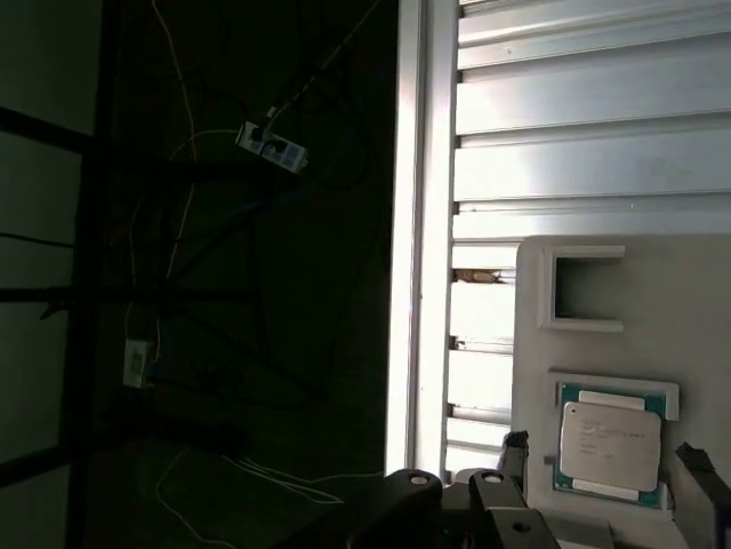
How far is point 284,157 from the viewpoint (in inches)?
47.00

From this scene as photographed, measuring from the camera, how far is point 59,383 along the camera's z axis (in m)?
1.43

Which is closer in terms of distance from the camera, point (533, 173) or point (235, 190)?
point (533, 173)

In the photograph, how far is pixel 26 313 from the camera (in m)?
1.32

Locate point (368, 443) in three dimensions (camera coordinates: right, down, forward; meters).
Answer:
(0.012, 0.388, 1.099)

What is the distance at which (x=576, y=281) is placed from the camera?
224 millimetres

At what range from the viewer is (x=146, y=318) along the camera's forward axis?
1.40m

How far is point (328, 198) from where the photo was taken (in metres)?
1.15

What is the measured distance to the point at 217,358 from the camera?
50.44 inches

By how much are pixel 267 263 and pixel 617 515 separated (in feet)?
3.55

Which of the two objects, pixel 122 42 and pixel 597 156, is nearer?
pixel 597 156

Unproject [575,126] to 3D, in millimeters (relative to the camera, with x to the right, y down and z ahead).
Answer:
(106, -79, 225)

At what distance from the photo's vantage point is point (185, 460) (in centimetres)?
132.6

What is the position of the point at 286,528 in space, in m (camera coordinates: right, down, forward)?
(-0.204, 0.648, 1.186)

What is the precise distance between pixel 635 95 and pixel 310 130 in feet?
3.41

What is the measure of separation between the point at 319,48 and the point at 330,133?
0.23 meters

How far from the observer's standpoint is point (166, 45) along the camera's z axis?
4.566 feet

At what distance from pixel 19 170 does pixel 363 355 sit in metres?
1.02

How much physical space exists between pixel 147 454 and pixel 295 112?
3.639ft

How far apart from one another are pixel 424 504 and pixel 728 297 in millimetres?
177

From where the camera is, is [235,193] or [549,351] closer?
[549,351]
